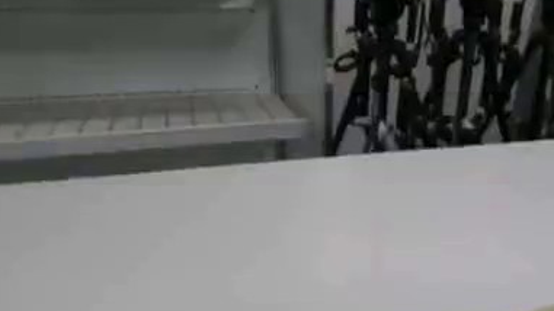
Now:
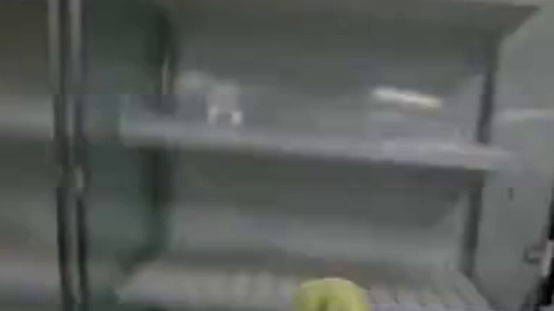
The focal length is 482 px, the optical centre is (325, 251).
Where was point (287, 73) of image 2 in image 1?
out of view
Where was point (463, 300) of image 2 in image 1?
[270, 114]
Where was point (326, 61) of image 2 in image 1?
out of view
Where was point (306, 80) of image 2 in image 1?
out of view
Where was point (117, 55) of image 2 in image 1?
out of view
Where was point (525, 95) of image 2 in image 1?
out of view
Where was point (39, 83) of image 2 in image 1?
out of view
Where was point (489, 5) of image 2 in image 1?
out of view
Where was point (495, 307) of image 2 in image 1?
[298, 115]
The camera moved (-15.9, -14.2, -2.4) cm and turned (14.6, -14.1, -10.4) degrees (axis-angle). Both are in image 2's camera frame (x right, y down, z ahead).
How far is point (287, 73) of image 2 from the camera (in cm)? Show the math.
In image 1: out of view, so can't triangulate
Depth ≈ 137.6 cm
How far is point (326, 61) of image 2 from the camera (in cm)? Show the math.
In image 1: out of view, so can't triangulate
Depth ≈ 137.3 cm
